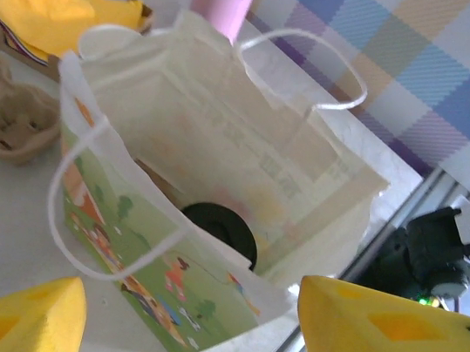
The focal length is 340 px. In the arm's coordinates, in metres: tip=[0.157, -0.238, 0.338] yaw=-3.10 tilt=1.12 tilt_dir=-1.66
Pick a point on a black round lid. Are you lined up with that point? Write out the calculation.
Black round lid: pixel (212, 217)
Spot straight below the gripper: below the image
Gap right in the image: about 0.075 m
Gap up in the image: about 0.130 m
Image right, in the arm's axes = (cos(yaw), sin(yaw)) = (cos(-3.10), sin(-3.10)) = (-0.999, -0.042)
Image up, in the arm's axes = (-sin(yaw), cos(yaw)) = (0.042, -0.999)
Move = gap right * image right + gap up * image up = 0.075 * (-0.999, -0.042) + 0.130 * (0.042, -0.999) = (-0.069, -0.133) m
New position = tip + move = (0.157, -0.238) + (-0.069, -0.133) = (0.088, -0.371) m
Distance to move = sqrt((-0.069)^2 + (-0.133)^2) = 0.150 m
Lined up (within 0.02 m)? 0.150 >= 0.02, so no
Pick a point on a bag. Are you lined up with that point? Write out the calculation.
Bag: pixel (171, 101)
Spot straight below the gripper: below the image
Gap right in the image: about 0.022 m
Gap up in the image: about 0.232 m
Image right, in the arm's axes = (cos(yaw), sin(yaw)) = (cos(-3.10), sin(-3.10)) = (-0.999, -0.042)
Image up, in the arm's axes = (-sin(yaw), cos(yaw)) = (0.042, -0.999)
Move = gap right * image right + gap up * image up = 0.022 * (-0.999, -0.042) + 0.232 * (0.042, -0.999) = (-0.012, -0.233) m
New position = tip + move = (0.157, -0.238) + (-0.012, -0.233) = (0.145, -0.471) m
Distance to move = sqrt((-0.012)^2 + (-0.233)^2) = 0.233 m
Lined up (within 0.02 m)? 0.233 >= 0.02, so no
